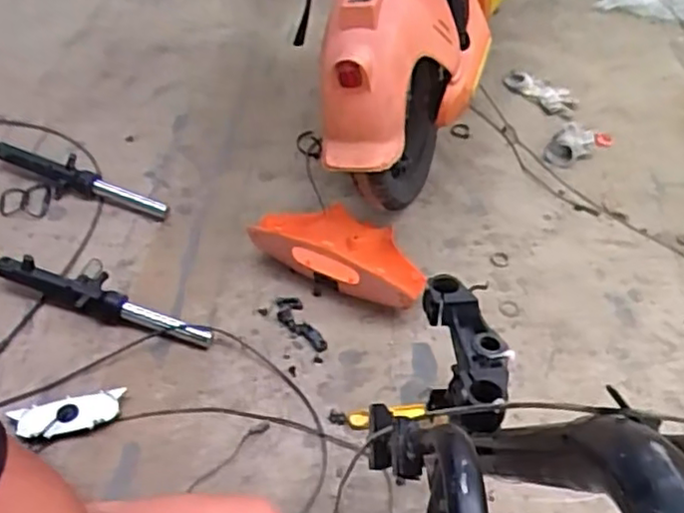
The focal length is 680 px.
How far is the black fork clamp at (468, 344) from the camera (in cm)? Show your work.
Endpoints: (461, 282), (470, 432)
Actual span ~ 13.9 cm
Span in pixels = sqrt((470 - 461)**2 + (432 - 282)**2) = 150 px
Distance from the camera = focal length * actual span / span in pixels = 680 * 13.9 / 150 = 63.0 cm
